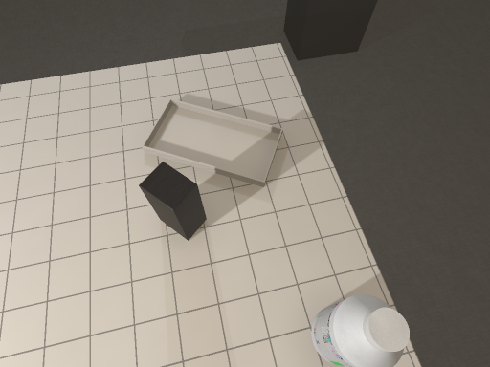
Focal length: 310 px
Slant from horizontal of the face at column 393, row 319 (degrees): 0°
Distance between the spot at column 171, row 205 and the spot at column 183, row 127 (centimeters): 20.4 cm
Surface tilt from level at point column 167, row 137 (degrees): 0°
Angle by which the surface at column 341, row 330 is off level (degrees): 57°
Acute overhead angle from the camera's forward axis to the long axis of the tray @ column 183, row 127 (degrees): 73°
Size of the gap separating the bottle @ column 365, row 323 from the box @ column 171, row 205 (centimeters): 17.8 cm
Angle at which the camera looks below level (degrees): 62°
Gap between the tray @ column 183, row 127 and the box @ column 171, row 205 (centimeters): 5.6 cm
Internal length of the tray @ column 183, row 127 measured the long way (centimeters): 18.3 cm
